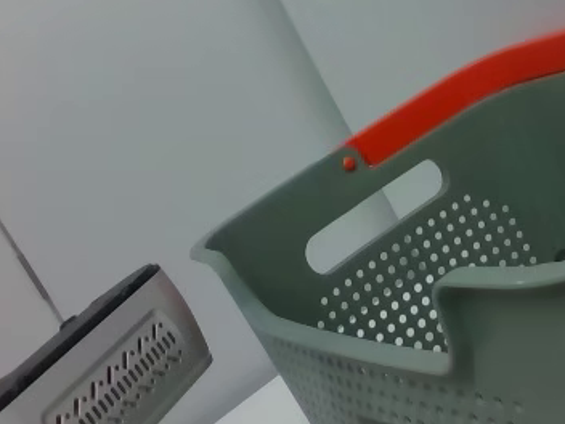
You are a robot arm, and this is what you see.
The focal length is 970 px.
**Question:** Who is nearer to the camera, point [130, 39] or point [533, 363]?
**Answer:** Point [533, 363]

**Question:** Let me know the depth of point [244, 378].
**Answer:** 89.1 cm

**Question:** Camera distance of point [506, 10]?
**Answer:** 62.5 cm

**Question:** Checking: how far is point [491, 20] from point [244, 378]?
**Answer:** 41.2 cm

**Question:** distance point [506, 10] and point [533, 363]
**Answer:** 38.2 cm

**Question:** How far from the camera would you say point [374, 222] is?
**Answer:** 91.8 cm

